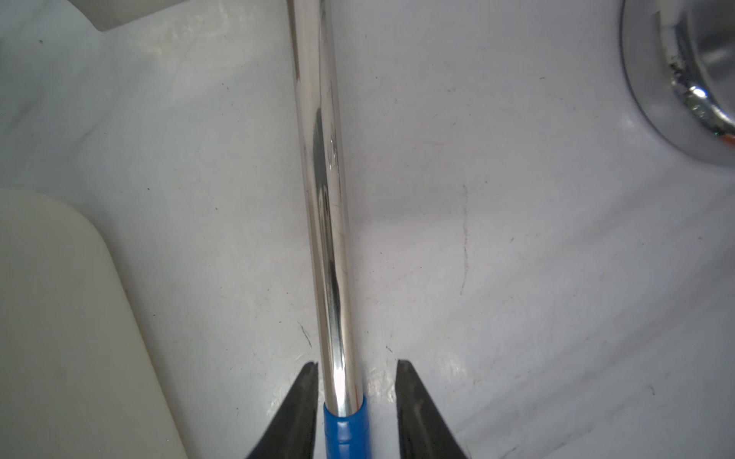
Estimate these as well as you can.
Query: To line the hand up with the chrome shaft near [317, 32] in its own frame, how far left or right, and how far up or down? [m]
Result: Left by 0.023m; up by 0.114m
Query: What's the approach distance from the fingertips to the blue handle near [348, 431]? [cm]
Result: 1.7cm
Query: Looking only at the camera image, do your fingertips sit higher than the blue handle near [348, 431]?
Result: Yes
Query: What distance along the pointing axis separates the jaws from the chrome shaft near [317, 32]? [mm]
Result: 100mm
